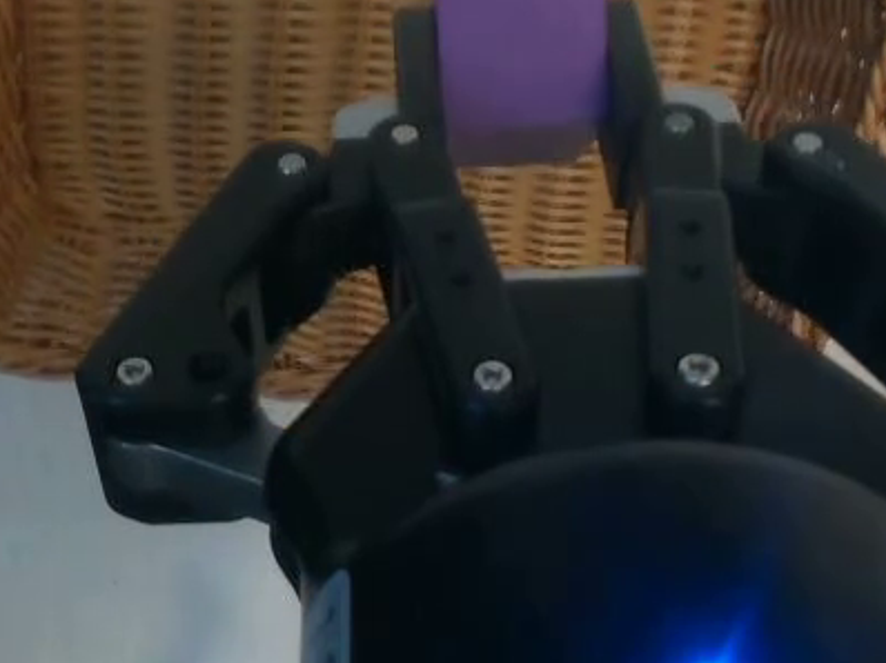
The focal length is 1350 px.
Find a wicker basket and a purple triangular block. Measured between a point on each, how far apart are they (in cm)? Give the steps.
Wicker basket: at (141, 70), depth ≈ 44.1 cm
Purple triangular block: at (519, 18), depth ≈ 20.2 cm
Offset in the image plane ≈ 9.3 cm
Depth offset = 44.1 - 20.2 = 23.9 cm
Distance = √(offset in the image plane² + depth offset²) = √(9.3² + 23.9²) = 25.6 cm
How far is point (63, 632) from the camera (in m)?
0.618
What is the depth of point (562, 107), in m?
0.202
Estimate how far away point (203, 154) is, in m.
0.459
